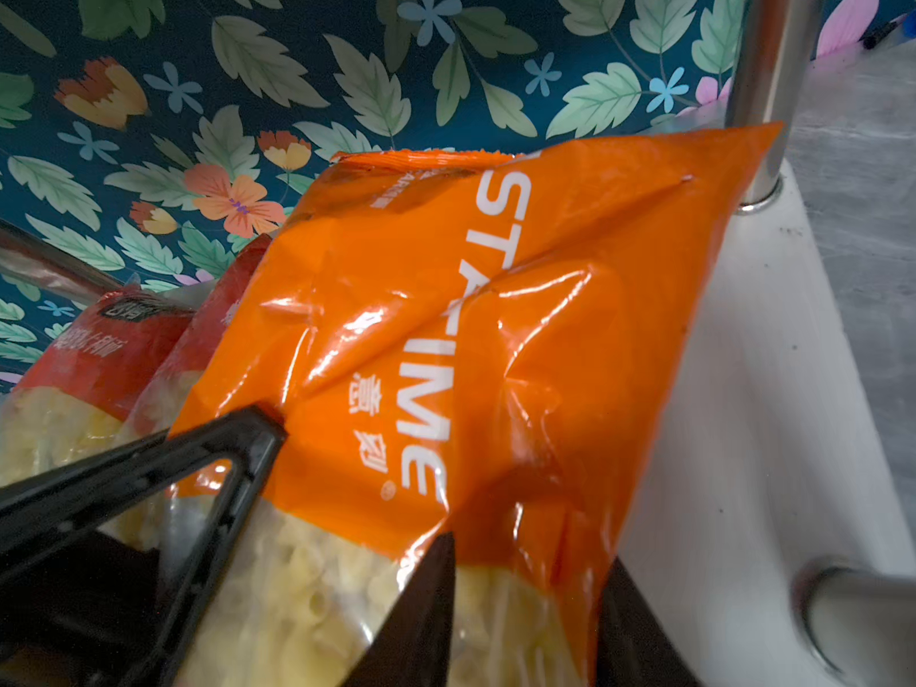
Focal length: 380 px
(1) How far forward until the jaws are level with the orange bag seen at 457,335? Measure in cm. Number only.
Solution: 2.7
(2) Is the orange bag seen at 457,335 positioned to the left or right of the gripper in this frame?
Solution: left
(3) Per the end effector's camera, does it need to go up or down to point at the orange bag seen at 457,335?
Solution: up
